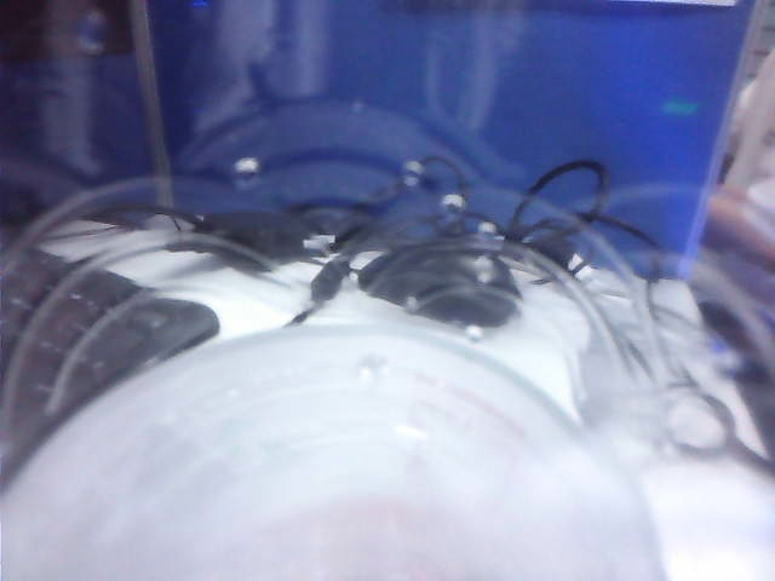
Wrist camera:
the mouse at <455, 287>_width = 4.4 cm
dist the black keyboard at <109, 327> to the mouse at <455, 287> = 18.8 cm
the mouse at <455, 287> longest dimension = 10.1 cm
